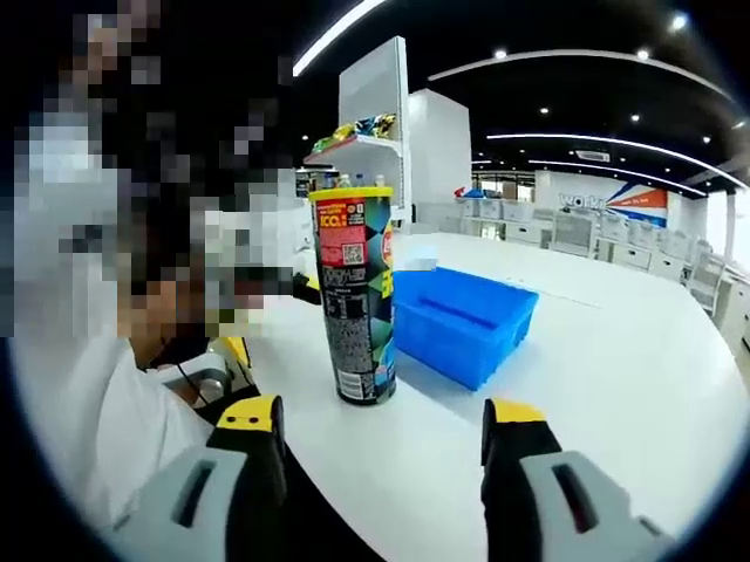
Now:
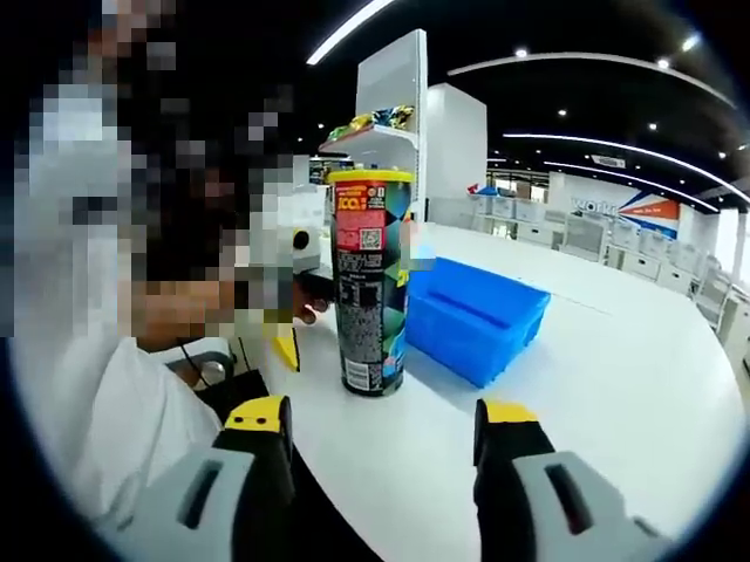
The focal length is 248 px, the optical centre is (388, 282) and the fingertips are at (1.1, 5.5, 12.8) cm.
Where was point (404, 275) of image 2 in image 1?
[389, 286]
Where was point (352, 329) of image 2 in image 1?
[341, 341]
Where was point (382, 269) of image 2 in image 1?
[366, 282]
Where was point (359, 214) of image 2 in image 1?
[340, 231]
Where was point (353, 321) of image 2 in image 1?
[342, 333]
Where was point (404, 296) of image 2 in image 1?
[390, 307]
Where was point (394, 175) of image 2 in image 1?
[372, 191]
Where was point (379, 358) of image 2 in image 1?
[369, 368]
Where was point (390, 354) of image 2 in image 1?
[381, 363]
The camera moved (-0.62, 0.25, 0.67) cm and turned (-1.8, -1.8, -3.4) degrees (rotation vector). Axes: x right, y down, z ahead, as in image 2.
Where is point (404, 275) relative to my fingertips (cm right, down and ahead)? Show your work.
In image 1: (389, 286)
Lens distortion: small
Corrected for the turn = (389, 286) rotated by (1.8, 1.8, 3.4) degrees = (397, 278)
Parallax in x = 397 − 404 = -7 px, too small to triangulate
Depth by eye ≈ 20.1 cm
Right of the camera = (x − centre x) × depth ÷ focal length = (404 − 388) × 20.1 ÷ 248 = 1.3 cm
Down from the camera = (y − centre y) × depth ÷ focal length = (275 − 282) × 20.1 ÷ 248 = -0.6 cm
From the fingertips = (right, down, depth) − fingertips = (1.3, -0.6, 20.1) − (1.1, 5.5, 12.8) = (0.2, -6.1, 7.3) cm
Between the fingers? no
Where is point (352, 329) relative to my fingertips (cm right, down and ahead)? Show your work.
In image 1: (341, 341)
Lens distortion: small
Corrected for the turn = (341, 341) rotated by (1.8, 1.8, 3.4) degrees = (346, 330)
Parallax in x = 346 − 352 = -6 px, too small to triangulate
Depth by eye ≈ 20.3 cm
Right of the camera ≈ -3.0 cm
Down from the camera ≈ 4.0 cm
From the fingertips = (right, down, depth) − fingertips = (-3.0, 4.0, 20.3) − (1.1, 5.5, 12.8) = (-4.1, -1.5, 7.5) cm
Between the fingers? no
